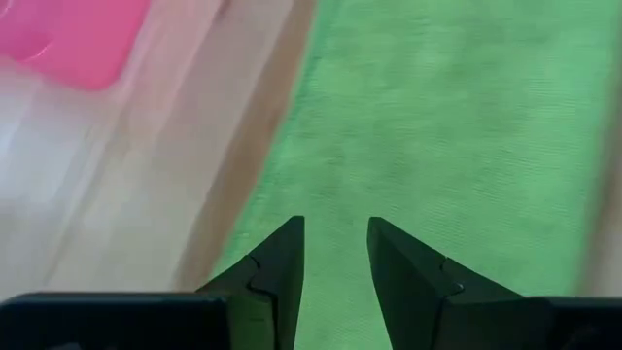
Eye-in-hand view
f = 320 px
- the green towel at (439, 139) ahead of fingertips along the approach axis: 7cm
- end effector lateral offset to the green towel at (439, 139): 6cm right
